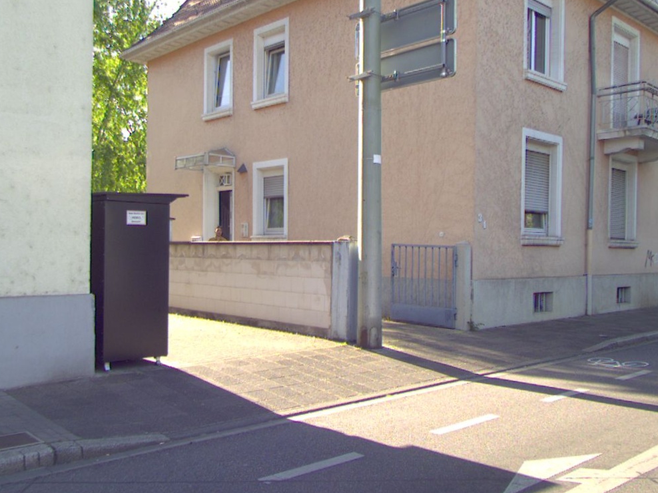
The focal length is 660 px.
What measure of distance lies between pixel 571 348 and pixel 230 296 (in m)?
5.75

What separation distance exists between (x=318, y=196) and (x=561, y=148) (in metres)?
5.31

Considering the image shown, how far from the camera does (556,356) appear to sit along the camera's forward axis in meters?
10.2

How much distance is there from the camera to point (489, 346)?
415 inches

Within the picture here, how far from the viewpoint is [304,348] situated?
903cm

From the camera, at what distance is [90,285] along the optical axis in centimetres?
724

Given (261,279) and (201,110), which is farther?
(201,110)

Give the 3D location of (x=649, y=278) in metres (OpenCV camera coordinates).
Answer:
(8.28, 0.80, 18.33)

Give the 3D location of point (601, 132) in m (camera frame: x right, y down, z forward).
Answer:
(6.26, -2.55, 16.23)

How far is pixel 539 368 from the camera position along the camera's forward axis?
902 centimetres

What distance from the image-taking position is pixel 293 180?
623 inches

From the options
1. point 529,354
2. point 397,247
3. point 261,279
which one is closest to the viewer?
point 529,354

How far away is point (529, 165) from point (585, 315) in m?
3.43

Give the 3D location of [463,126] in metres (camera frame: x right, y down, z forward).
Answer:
(2.46, -2.16, 12.69)

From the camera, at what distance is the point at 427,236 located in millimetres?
13229

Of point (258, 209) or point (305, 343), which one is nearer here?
point (305, 343)

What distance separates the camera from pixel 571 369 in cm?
903

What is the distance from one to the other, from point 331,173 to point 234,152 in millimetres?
3637

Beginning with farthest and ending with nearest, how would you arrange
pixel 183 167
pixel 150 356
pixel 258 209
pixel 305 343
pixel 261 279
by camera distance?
pixel 183 167, pixel 258 209, pixel 261 279, pixel 305 343, pixel 150 356

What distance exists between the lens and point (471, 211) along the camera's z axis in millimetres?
12582

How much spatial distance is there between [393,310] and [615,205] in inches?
289

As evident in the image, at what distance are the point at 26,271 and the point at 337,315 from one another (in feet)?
16.1
